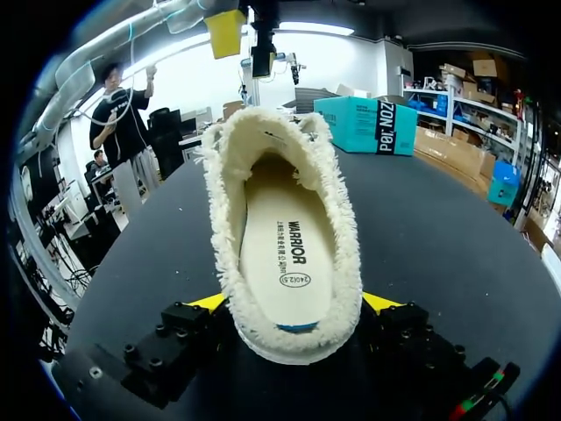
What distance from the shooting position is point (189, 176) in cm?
34.7

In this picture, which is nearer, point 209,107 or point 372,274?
point 372,274

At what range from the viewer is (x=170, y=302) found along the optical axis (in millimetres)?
112

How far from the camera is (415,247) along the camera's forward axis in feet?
0.487

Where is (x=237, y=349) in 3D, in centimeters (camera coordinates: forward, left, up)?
(8.4, 3.1, -7.2)

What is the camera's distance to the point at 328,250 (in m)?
0.105

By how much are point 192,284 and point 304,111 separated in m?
2.939

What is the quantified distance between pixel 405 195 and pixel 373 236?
0.416ft

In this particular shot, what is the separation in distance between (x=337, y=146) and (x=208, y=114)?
305.6cm

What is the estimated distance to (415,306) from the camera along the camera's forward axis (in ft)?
0.211

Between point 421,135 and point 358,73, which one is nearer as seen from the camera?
point 421,135

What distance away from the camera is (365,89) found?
7.868 feet

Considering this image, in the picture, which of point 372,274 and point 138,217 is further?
point 138,217

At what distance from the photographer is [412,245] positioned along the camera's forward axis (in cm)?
15.2

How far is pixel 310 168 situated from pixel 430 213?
0.653ft

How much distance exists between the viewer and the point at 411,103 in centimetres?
207.0

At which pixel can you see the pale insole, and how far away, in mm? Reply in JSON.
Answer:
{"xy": [285, 254], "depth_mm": 104}

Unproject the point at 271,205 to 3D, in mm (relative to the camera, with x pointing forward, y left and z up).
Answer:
(131, 15, 13)
